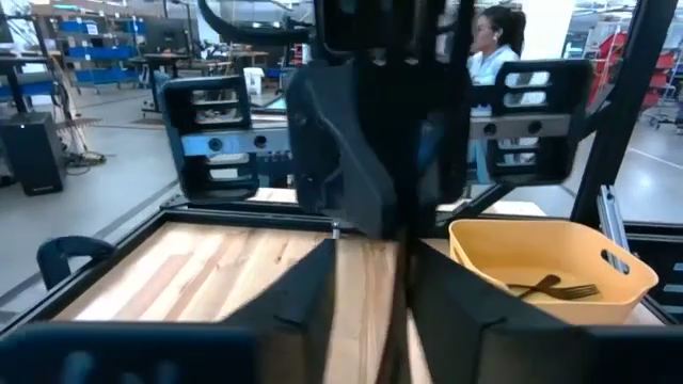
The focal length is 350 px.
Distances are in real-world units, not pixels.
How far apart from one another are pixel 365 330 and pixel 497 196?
12.69 inches

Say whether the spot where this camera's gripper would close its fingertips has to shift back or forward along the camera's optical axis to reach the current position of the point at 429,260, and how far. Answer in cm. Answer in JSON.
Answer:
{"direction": "back", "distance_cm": 2.3}

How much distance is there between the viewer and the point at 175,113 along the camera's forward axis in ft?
0.51

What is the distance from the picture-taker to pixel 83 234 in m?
2.25

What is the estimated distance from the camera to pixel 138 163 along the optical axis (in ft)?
11.73

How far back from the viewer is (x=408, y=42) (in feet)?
0.41

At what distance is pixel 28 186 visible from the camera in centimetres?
279.7

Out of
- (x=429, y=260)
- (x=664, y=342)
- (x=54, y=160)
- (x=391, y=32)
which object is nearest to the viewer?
(x=664, y=342)

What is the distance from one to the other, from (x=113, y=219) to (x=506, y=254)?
2.72m

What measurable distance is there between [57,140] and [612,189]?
385.9cm

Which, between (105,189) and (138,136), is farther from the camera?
(138,136)

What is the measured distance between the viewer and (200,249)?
545 mm

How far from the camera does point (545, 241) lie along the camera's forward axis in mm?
493

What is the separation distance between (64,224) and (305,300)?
298.7 cm

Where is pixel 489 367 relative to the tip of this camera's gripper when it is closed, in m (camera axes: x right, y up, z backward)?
(0.015, -0.010, 0.051)

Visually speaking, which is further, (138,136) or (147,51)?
(147,51)

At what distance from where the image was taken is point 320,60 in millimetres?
132

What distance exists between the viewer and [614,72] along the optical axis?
485 mm

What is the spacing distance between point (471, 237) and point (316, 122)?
0.41 m

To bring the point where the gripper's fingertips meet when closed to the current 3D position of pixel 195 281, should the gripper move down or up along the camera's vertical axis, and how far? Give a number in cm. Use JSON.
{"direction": "down", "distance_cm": 9.9}

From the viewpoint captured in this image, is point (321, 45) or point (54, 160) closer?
point (321, 45)

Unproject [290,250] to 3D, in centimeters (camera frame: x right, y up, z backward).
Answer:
(-8.4, -8.7, -55.0)

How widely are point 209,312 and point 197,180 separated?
0.30m

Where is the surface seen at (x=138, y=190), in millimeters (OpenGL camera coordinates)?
(-1758, 40, -2939)

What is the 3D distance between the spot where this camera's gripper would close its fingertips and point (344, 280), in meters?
0.39

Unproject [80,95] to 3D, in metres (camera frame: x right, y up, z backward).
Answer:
(-4.297, 1.628, -5.585)

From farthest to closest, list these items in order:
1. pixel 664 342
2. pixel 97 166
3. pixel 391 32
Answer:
pixel 97 166, pixel 391 32, pixel 664 342
